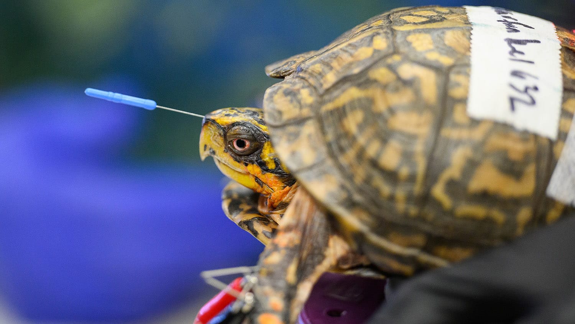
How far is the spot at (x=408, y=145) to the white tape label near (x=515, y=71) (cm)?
3.7
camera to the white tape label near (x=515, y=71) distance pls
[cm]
15.9
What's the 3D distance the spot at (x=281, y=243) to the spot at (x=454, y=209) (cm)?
5.0
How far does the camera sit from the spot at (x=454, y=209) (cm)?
15.7
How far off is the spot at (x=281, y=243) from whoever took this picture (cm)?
16.7
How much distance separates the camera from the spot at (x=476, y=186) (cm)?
15.6
